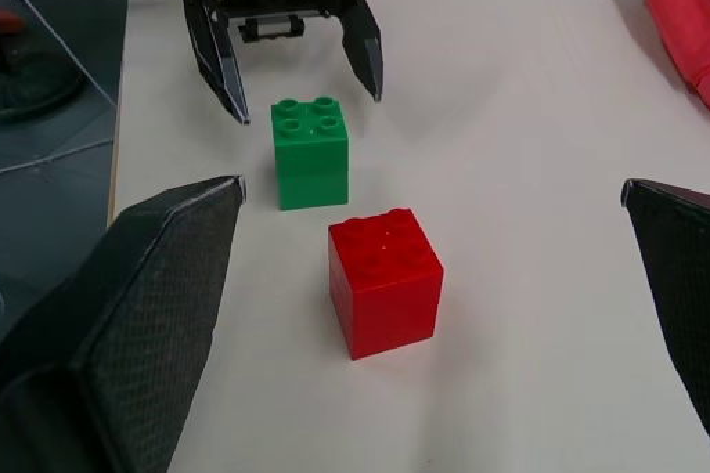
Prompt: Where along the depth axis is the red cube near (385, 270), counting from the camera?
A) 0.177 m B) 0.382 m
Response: A)

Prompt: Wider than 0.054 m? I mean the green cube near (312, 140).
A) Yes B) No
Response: B)

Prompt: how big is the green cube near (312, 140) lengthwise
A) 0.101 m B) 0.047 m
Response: B)

